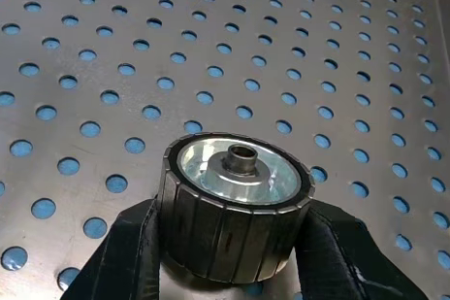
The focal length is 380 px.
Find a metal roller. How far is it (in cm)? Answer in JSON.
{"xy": [235, 204], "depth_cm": 8.4}
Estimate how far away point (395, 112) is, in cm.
16.4
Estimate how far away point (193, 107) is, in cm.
14.2
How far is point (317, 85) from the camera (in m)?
0.16
